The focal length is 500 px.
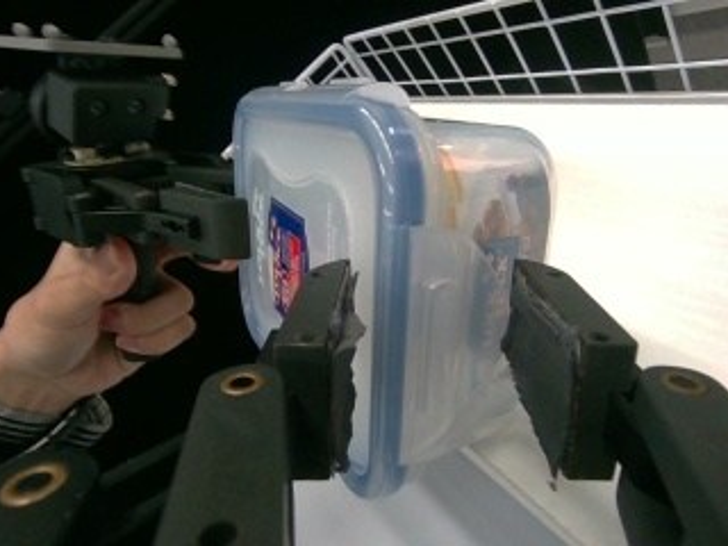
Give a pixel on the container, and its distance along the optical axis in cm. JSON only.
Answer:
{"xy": [365, 228], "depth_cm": 10.0}

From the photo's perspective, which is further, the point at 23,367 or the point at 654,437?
the point at 23,367

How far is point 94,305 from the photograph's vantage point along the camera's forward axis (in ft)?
0.759

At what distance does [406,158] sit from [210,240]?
0.116 metres

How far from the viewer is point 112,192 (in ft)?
0.687

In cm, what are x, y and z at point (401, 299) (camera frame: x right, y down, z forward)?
(0.7, 0.5, 9.2)

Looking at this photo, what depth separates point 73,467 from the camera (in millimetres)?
57

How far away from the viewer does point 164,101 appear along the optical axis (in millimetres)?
256

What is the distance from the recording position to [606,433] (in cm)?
7.3

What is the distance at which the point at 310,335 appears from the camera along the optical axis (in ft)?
0.239

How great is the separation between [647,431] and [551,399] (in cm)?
1.8

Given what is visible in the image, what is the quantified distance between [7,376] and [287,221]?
19.4 cm

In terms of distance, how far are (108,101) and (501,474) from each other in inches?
12.42

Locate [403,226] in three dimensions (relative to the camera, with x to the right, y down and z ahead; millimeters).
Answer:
(7, -8, 89)

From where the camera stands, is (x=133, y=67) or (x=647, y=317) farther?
(x=647, y=317)

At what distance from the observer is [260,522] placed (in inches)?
1.84

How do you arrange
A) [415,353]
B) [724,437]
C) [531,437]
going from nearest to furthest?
[724,437]
[415,353]
[531,437]

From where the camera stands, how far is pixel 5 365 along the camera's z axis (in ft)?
0.835
